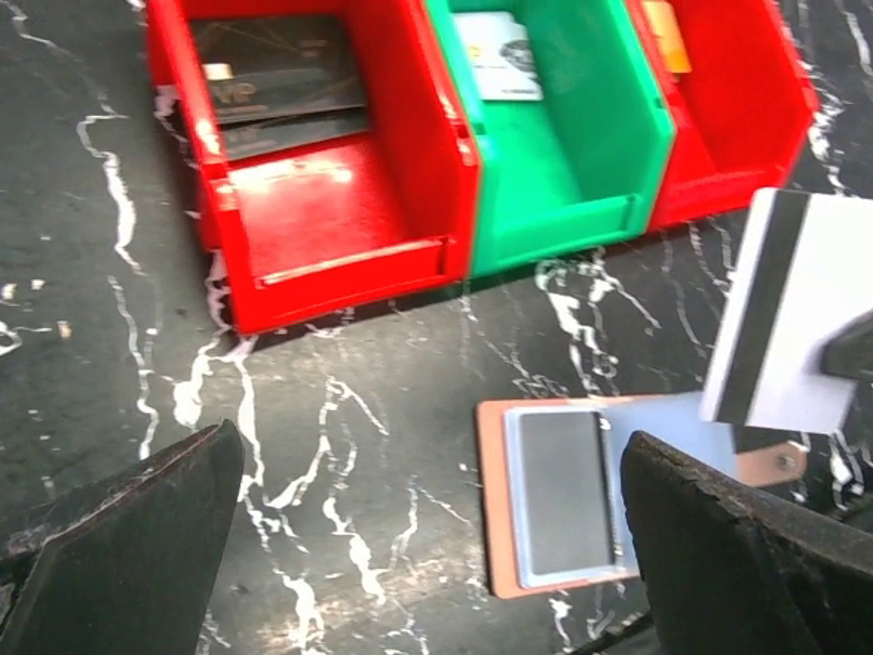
Suppose a robot must pull the white credit card @ (821, 241), not push it, so it ends up further off-centre in the image. Which side of the white credit card @ (821, 241) should the gripper hold, right or left?
right
To tow the green bin @ (572, 147) further from the centre of the photo, which side of it should the rope be tied to, left or right?
right
Relative to the white credit card @ (821, 241), is the camera's pointing error a rightward one?
no
Which way should the green bin @ (572, 147) slide to get closer to the centre of the photo, left or right?
left
